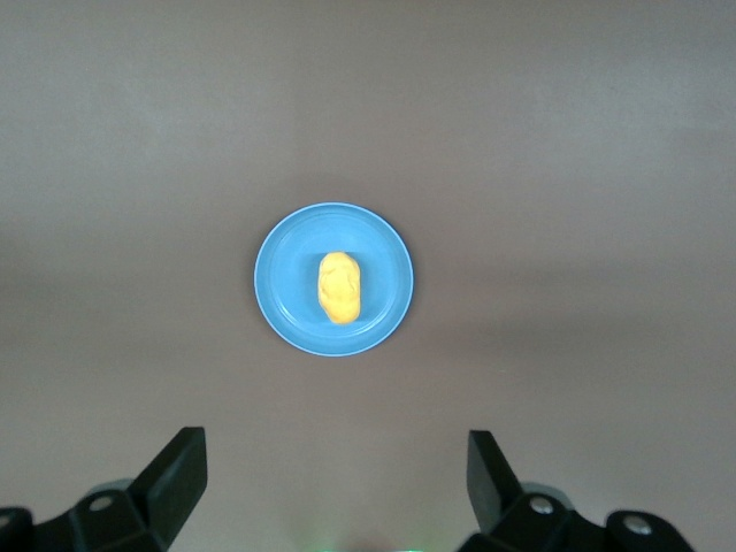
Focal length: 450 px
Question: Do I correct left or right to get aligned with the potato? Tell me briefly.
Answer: Left, that's it.

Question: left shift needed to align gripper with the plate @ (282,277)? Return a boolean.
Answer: true

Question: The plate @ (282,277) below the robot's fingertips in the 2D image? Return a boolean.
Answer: False.

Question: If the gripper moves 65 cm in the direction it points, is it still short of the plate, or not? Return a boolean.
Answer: false

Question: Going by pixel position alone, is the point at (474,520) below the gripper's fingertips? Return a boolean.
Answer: True.

